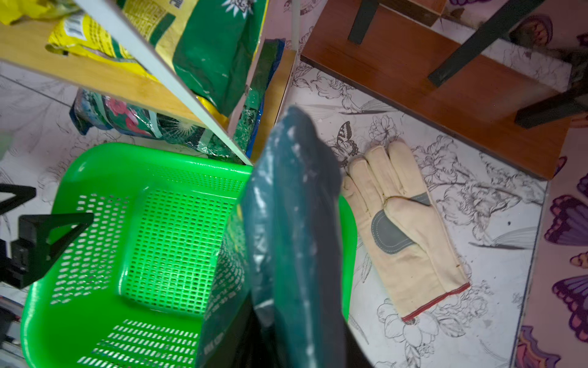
measured fingertip distance to the cream glove:
12.0 inches
jaw tips to the basket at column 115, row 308 forward along the tool axis:
5.5 inches
gripper-frame in-plane gripper move to the basket:
left 10.7 inches / down 8.7 inches
